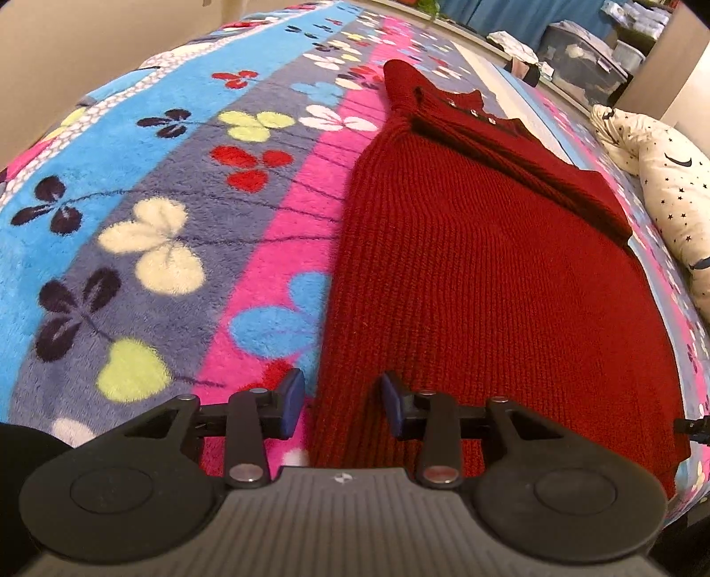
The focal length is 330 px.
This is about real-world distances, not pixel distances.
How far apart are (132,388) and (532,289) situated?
10.95 inches

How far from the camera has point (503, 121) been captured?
46.7 centimetres

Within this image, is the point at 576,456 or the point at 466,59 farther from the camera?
the point at 466,59

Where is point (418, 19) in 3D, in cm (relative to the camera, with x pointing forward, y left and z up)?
(139.7, -42.3, 163.4)

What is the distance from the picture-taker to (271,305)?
0.17 m

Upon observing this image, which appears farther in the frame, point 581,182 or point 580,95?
point 580,95

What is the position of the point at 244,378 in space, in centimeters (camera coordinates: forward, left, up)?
(15.1, 4.9, -3.9)

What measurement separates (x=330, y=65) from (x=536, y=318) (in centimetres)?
45.2

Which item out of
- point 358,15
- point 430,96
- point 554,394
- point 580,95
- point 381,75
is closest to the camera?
point 554,394

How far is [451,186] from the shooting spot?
0.28m

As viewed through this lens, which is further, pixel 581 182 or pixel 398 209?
pixel 581 182

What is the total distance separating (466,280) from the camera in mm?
211

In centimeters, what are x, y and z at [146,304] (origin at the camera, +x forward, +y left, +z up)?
(14.9, 10.4, -0.4)

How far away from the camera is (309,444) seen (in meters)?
0.14

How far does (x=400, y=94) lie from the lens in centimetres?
33.6

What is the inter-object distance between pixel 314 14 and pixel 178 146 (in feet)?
2.52

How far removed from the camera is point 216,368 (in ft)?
0.49

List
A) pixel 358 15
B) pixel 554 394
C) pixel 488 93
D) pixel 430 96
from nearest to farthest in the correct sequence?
pixel 554 394 → pixel 430 96 → pixel 488 93 → pixel 358 15

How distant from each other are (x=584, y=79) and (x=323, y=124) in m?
2.35

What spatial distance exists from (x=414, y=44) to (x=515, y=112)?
1.240 feet

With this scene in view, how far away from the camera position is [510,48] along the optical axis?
1.45 meters

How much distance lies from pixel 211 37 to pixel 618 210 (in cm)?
71.9

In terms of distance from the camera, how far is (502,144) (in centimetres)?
34.1
